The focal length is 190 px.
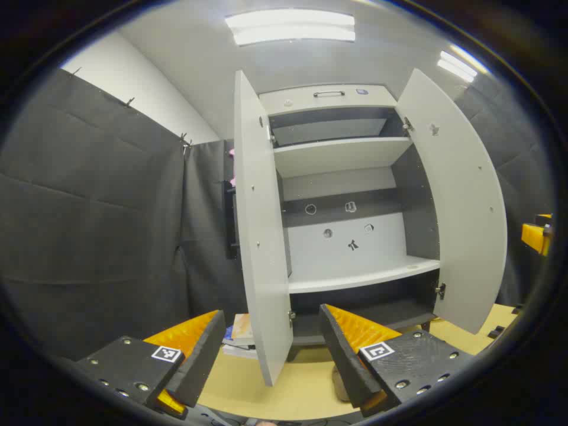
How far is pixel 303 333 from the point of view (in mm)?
483

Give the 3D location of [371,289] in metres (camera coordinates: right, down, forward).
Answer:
(0.374, 0.354, 0.670)

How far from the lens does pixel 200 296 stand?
0.91 metres

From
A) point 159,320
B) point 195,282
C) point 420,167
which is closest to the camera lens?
point 420,167

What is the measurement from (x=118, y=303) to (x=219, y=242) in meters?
0.66

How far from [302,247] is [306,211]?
17.7cm

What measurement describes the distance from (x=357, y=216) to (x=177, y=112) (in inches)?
69.84

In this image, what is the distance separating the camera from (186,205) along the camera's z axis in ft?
3.38

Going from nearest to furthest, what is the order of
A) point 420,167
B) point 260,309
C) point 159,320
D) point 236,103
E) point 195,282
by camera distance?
point 260,309 → point 236,103 → point 420,167 → point 159,320 → point 195,282

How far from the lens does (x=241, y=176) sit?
9.90 inches

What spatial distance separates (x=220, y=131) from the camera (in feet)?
7.47

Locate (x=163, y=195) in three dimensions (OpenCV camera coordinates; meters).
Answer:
(-0.662, -0.113, 0.883)

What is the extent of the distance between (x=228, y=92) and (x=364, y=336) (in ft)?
7.24

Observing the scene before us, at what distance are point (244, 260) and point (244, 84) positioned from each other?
0.40 meters

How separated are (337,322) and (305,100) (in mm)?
697

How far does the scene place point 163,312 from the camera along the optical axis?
65.9cm

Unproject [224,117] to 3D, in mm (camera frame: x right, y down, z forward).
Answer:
(-707, -1356, 1985)

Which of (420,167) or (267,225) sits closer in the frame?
(267,225)

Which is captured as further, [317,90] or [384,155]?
[384,155]

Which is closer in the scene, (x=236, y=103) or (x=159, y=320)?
(x=236, y=103)

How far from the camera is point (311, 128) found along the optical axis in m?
0.68

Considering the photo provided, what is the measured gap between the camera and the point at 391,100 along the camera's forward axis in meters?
0.51

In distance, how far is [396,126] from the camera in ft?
1.84
